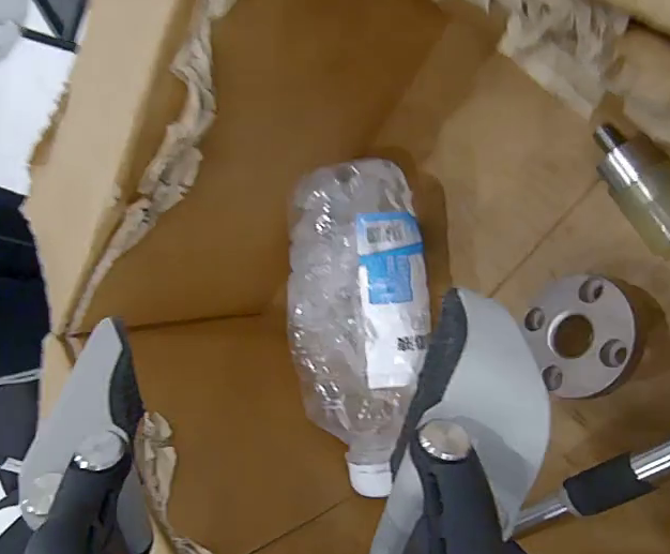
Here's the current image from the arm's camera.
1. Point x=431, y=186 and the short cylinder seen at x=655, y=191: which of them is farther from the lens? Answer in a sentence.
Between point x=431, y=186 and the short cylinder seen at x=655, y=191, the more distant from the lens is point x=431, y=186.
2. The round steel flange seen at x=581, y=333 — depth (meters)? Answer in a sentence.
From the viewpoint of this photo, the round steel flange seen at x=581, y=333 is 0.223 m away.
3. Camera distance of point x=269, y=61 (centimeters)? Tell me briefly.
The camera sees point x=269, y=61 at a depth of 22.4 cm.
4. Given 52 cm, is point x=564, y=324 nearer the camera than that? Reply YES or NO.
YES.
